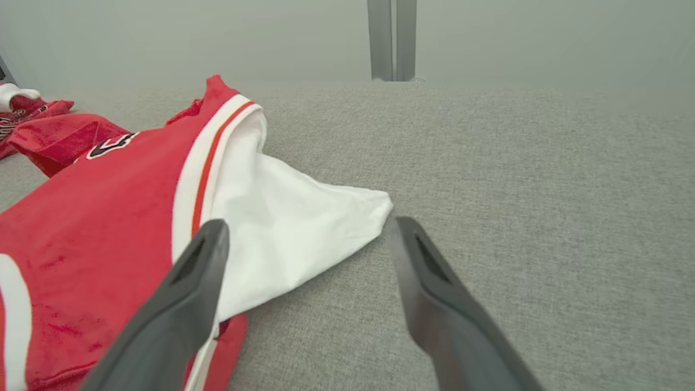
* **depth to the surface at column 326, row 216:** 8.5 inches
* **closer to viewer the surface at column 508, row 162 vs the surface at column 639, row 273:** the surface at column 639, row 273
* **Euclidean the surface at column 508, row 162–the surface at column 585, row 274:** 3.6 inches
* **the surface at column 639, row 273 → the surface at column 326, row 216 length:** 5.8 inches
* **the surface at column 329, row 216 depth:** 8.5 inches
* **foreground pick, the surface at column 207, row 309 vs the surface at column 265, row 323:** the surface at column 207, row 309
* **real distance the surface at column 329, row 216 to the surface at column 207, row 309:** 5.2 inches
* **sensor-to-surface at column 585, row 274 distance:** 7.9 inches
